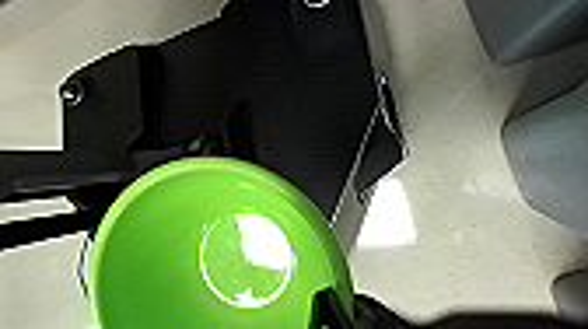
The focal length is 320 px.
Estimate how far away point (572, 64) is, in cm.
60.2
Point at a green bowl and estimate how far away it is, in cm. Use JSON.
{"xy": [218, 257], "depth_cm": 18.6}
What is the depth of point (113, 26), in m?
0.986
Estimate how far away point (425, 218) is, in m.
0.697
